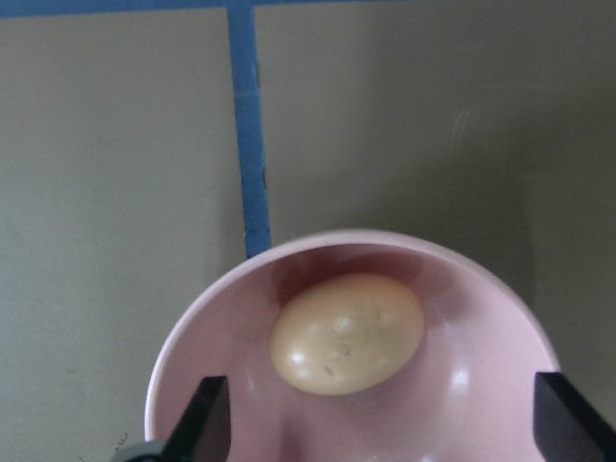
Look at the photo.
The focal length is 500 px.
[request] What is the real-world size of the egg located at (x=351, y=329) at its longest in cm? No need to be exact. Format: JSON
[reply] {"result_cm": 6}
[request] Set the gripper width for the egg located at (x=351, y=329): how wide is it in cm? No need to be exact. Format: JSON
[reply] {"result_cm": 4}
